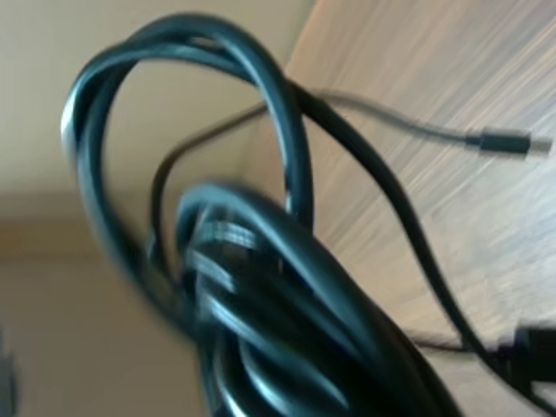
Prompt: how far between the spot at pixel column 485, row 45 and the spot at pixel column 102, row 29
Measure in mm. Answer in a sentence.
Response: A string stretched from the spot at pixel column 485, row 45 to the spot at pixel column 102, row 29 would measure 422 mm.

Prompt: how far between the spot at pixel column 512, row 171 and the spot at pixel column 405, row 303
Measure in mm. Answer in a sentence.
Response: A string stretched from the spot at pixel column 512, row 171 to the spot at pixel column 405, row 303 would measure 160 mm.

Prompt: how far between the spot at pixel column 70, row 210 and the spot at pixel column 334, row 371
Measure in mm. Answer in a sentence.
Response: A string stretched from the spot at pixel column 70, row 210 to the spot at pixel column 334, row 371 would measure 969 mm.

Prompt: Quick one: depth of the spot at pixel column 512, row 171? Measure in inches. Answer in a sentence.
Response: The camera sees the spot at pixel column 512, row 171 at a depth of 12.4 in.

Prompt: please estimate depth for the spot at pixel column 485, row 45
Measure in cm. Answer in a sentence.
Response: The spot at pixel column 485, row 45 sits 33.1 cm from the camera.

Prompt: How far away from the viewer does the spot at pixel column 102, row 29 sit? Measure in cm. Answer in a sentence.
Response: Measured from the camera, the spot at pixel column 102, row 29 is 59.6 cm away.

